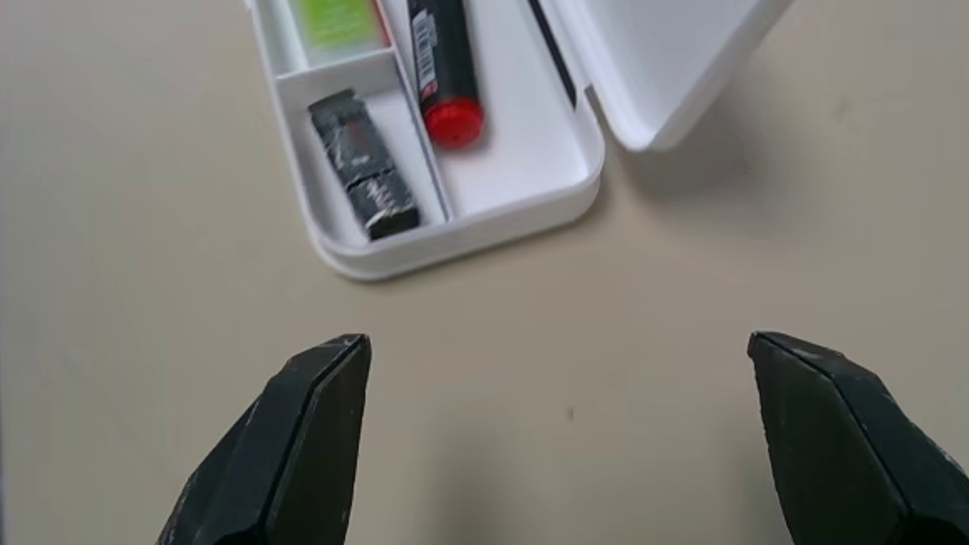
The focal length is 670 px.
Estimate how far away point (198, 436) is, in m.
0.17
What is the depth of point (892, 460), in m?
0.08
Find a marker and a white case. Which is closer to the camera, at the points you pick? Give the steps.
Marker: pixel (446, 84), depth ~ 19.0 cm
White case: pixel (659, 5), depth ~ 16.7 cm
Comparison: 16.7 < 19.0
Closer: white case
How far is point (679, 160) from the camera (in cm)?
20.5
